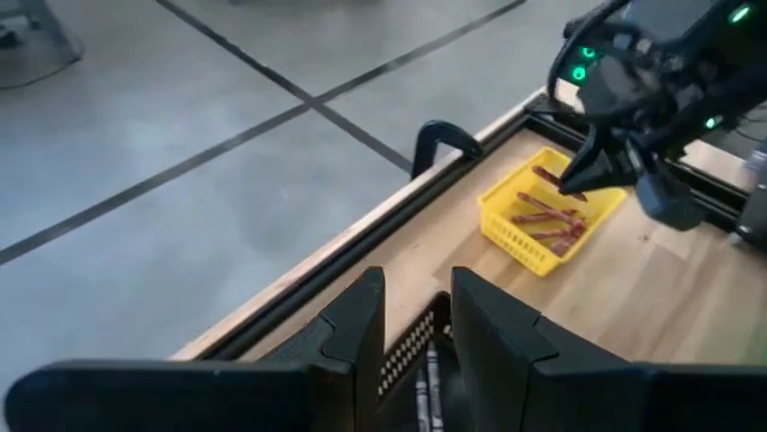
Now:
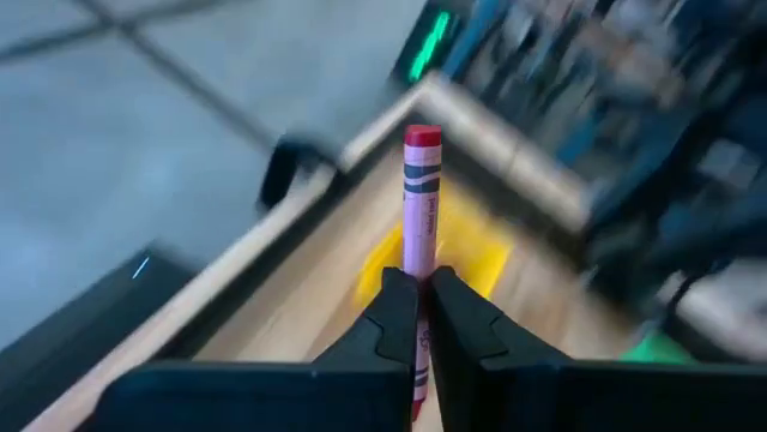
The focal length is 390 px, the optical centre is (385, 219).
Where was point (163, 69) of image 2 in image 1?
[342, 132]
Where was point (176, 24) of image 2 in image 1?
[351, 98]
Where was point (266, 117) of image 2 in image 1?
hidden
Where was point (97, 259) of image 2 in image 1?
hidden
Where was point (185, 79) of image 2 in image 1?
[357, 138]
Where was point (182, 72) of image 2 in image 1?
[356, 132]
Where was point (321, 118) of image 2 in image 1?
hidden
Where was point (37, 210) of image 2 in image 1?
[261, 239]
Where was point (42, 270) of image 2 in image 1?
[262, 281]
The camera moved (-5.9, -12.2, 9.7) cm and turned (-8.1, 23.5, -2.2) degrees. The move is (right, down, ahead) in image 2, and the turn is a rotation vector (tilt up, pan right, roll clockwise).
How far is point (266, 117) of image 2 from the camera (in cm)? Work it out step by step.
Match in image 1: hidden, so can't triangulate
Depth ≈ 161.7 cm
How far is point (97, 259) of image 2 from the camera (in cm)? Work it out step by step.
Match in image 1: hidden, so can't triangulate
Depth ≈ 107.6 cm
